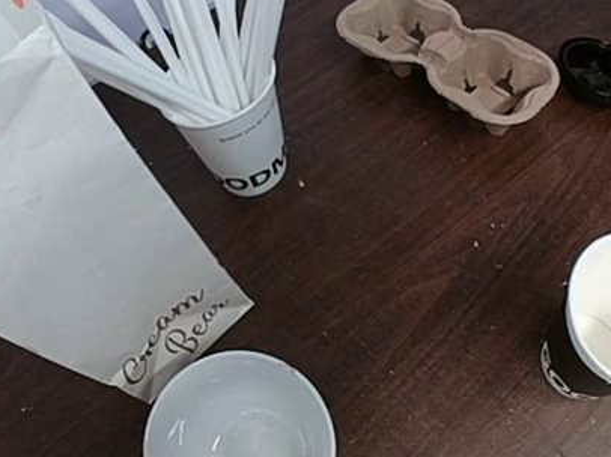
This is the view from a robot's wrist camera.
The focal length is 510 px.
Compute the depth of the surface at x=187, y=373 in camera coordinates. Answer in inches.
Looks like 11.6 in.
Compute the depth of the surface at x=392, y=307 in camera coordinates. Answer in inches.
Looks like 14.2 in.
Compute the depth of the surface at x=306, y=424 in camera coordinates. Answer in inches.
Looks like 11.6 in.
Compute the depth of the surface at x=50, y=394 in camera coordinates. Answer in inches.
Looks like 14.6 in.
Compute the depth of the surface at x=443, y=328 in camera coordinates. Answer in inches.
Looks like 13.6 in.
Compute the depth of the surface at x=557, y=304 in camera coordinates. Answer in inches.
Looks like 13.2 in.
